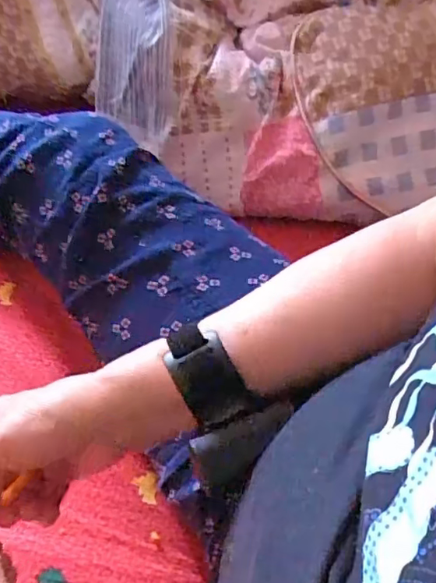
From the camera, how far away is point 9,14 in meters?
0.593

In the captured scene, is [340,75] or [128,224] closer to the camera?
[128,224]

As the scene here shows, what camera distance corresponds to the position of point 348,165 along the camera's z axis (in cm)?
52.0

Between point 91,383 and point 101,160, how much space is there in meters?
0.204

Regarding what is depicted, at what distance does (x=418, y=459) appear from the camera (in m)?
0.187

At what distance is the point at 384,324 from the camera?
0.318 metres

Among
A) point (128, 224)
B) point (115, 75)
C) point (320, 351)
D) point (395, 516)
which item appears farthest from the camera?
point (115, 75)

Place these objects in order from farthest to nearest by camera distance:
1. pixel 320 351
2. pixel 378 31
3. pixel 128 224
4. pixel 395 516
1. pixel 378 31
2. pixel 128 224
3. pixel 320 351
4. pixel 395 516

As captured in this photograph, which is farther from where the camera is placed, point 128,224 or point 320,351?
point 128,224

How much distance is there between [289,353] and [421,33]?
34.8 cm

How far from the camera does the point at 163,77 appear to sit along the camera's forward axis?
531 mm

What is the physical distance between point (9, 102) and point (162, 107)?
20.8cm

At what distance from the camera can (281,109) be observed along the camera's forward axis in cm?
52.7

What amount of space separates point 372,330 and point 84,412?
0.175 metres

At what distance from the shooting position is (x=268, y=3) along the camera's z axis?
0.572 meters

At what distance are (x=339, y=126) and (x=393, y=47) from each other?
78 mm

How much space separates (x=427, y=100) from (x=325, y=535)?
414mm

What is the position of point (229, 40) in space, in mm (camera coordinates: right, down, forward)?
(12, -246, 557)

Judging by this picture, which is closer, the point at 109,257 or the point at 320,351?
the point at 320,351

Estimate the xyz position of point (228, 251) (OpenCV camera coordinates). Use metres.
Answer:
(0.009, -0.031, 0.439)

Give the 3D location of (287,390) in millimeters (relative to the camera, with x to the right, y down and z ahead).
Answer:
(42, 59, 323)

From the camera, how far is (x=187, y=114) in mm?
542

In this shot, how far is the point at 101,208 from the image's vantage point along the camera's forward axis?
17.14 inches
